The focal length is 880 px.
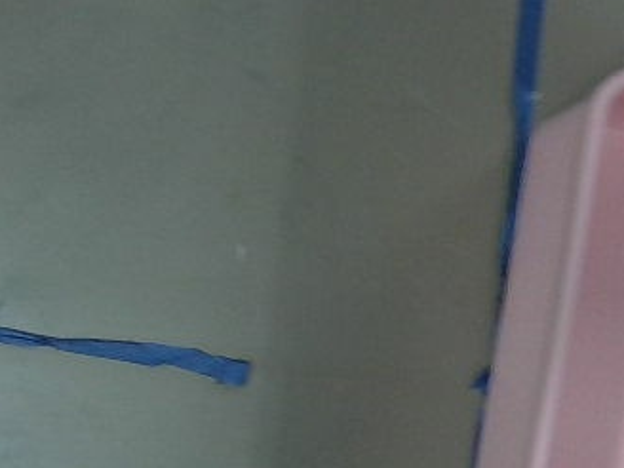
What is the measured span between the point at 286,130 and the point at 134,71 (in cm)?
6.4

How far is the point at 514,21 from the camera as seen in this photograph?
13.96 inches

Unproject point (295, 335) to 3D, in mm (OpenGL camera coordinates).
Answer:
(-7, -42, -364)

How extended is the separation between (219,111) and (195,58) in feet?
0.07

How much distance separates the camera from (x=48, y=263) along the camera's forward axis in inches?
14.18

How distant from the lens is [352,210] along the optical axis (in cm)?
36.0

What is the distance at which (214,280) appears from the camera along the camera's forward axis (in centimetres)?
36.2

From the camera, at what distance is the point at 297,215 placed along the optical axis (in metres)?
0.36

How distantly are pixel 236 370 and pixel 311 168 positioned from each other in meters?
0.09

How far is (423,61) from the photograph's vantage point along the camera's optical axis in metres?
0.35

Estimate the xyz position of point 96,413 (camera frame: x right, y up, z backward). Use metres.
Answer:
(-0.091, -0.075, -0.366)

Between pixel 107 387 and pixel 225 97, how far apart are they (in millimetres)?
129

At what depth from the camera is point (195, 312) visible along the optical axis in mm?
363

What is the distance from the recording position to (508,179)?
0.36 meters

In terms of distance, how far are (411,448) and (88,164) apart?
178 millimetres

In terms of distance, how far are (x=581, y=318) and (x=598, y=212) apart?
4.4 centimetres

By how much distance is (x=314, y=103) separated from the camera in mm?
356

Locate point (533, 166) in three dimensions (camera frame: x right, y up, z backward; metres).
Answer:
(0.086, 0.026, -0.346)
